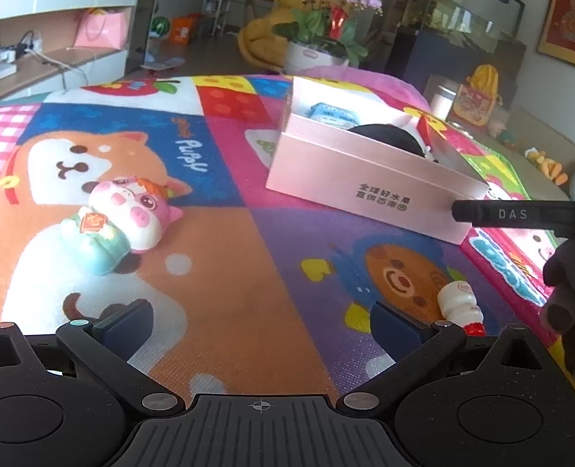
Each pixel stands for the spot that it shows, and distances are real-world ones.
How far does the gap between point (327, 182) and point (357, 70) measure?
733 millimetres

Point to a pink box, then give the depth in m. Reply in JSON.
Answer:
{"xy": [373, 188], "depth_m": 0.273}

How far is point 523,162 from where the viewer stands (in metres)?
1.440

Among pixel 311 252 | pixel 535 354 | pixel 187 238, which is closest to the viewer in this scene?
pixel 535 354

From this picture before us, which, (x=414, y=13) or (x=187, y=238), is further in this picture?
(x=414, y=13)

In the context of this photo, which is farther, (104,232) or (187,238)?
(187,238)

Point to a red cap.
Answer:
[474,329]

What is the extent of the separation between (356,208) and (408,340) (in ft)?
0.610

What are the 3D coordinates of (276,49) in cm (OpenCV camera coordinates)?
(-4.4, -97.6, 163.2)

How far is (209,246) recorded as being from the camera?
207 mm

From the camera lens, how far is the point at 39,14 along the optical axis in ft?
3.828

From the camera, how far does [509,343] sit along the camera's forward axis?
0.255 feet

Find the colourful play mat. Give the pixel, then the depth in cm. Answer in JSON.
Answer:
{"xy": [213, 275], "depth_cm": 18.9}

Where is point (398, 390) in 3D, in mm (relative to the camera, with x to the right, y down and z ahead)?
(25, 35, 67)

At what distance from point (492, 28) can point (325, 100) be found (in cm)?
283.5

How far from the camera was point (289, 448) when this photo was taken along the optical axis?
1.95 inches

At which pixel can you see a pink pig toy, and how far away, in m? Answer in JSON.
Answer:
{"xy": [122, 224], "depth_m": 0.159}

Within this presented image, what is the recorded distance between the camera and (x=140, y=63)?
2.204 meters

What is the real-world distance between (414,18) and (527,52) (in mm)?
968

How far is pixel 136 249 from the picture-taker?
167mm

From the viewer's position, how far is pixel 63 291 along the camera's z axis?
0.144 meters
